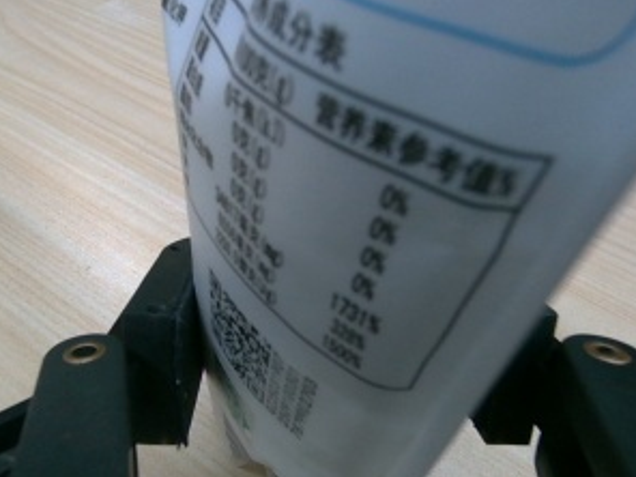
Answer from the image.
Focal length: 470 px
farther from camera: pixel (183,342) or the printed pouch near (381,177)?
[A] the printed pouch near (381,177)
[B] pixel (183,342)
B
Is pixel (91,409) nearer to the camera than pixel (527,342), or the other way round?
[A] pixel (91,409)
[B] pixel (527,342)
A
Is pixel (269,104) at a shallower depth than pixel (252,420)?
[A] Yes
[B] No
A
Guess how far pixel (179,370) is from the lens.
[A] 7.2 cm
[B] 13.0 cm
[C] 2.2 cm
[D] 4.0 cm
A
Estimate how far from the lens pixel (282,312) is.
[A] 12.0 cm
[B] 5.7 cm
B
